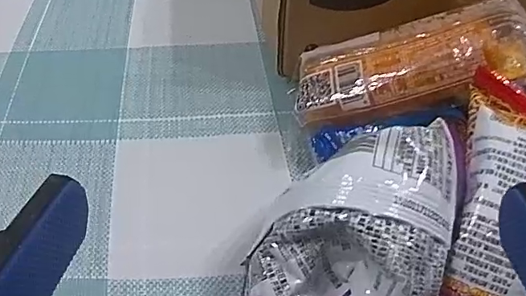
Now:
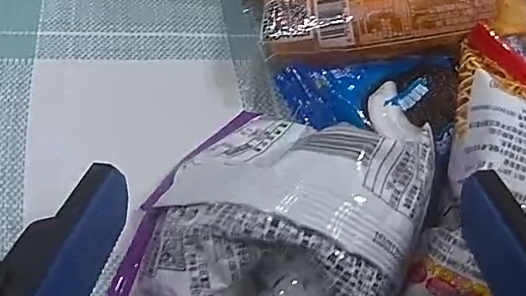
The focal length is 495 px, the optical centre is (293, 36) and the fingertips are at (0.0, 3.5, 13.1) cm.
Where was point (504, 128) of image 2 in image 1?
[500, 154]
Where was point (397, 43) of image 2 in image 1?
[407, 98]
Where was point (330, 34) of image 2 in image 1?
[349, 99]
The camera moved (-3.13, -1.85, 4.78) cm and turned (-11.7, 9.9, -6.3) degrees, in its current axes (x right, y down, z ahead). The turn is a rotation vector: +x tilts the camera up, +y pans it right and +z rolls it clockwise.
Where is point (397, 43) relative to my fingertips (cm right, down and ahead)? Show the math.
Match in image 1: (407, 98)
Lens distortion: small
Without the rotation = (407, 98) rotated by (11.7, -9.9, 6.3) degrees = (317, 3)
Disparity in x = 317 - 397 = -80 px
Pixels from centre = 317 - 293 = 24 px
Depth = (focal length * move right - pixels from centre * move ahead) / disparity = (495 * (-3.13) - 24 * 4.78) / (-80) = (-1549.35 - 114.72) / (-80) = -1664.07 / (-80) = 20.8 cm
Right of the camera = (x - centre x) * depth / focal length = (397 - 293) * 20.8 / 495 = 4.4 cm
Down from the camera = (y - centre y) * depth / focal length = (43 - 36) * 20.8 / 495 = 0.3 cm
From the fingertips = (right, down, depth) - fingertips = (4.4, 0.3, 20.8) - (0.0, 3.5, 13.1) = (4.4, -3.2, 7.7) cm
If I closed now, would that point be between the fingertips? no
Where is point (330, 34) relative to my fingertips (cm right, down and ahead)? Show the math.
Match in image 1: (349, 99)
Lens distortion: small
Without the rotation = (349, 99) rotated by (11.7, -9.9, 6.3) degrees = (261, -2)
Disparity in x = 261 - 330 = -69 px
Pixels from centre = 261 - 293 = -32 px
Depth = (focal length * move right - pixels from centre * move ahead) / disparity = (495 * (-3.13) - (-32) * 4.78) / (-69) = (-1549.35 - (-152.96)) / (-69) = -1396.39 / (-69) = 20.2 cm
Right of the camera = (x - centre x) * depth / focal length = (330 - 293) * 20.2 / 495 = 1.5 cm
Down from the camera = (y - centre y) * depth / focal length = (34 - 36) * 20.2 / 495 = -0.1 cm
From the fingertips = (right, down, depth) - fingertips = (1.5, -0.1, 20.2) - (0.0, 3.5, 13.1) = (1.5, -3.6, 7.1) cm
If I closed now, would that point be between the fingertips? no
